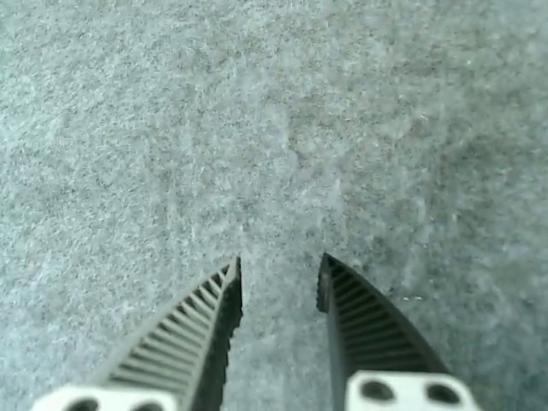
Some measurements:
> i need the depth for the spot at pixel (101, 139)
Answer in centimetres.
Maybe 20.5 centimetres.
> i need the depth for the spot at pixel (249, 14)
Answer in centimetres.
Maybe 20.5 centimetres.
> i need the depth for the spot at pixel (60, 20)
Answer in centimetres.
Maybe 24.3 centimetres.
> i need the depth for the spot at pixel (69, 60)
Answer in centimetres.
Maybe 23.0 centimetres.
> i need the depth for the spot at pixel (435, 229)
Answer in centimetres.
Maybe 15.1 centimetres.
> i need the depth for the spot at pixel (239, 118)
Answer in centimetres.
Maybe 18.7 centimetres.
